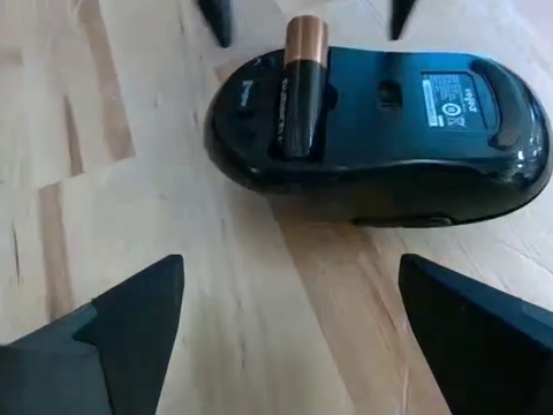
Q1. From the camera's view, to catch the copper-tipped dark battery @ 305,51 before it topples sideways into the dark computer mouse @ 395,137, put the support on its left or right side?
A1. Right

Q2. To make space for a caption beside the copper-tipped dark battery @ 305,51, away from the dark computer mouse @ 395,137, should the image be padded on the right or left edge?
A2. Left

